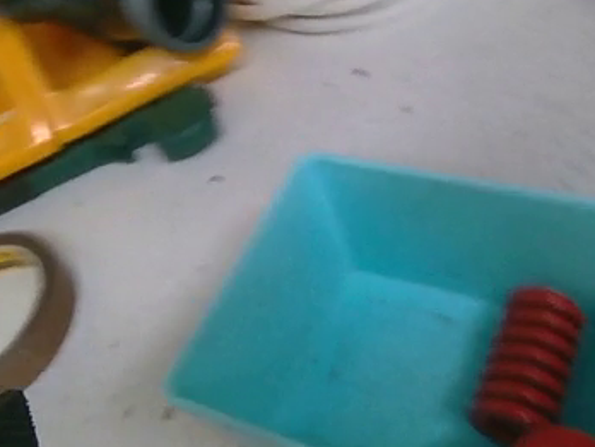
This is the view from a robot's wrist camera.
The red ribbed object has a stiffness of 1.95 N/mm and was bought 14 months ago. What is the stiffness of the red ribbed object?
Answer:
Its stiffness is 1.95 N/mm.
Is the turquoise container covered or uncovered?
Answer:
The turquoise container is uncovered, with its top open.
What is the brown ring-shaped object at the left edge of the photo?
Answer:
A roll of tape
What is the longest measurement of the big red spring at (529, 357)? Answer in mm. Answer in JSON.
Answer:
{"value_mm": 57}
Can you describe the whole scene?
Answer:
A turquoise open-topped bin sits on a pale, slightly marked surface, with a red ribbed, coil-like object inside it and another red thing partly visible at the bottom edge. To the left is a brown roll of tape, and at the upper left are yellow-orange and dark green plastic-looking items. The picture is somewhat blurry.
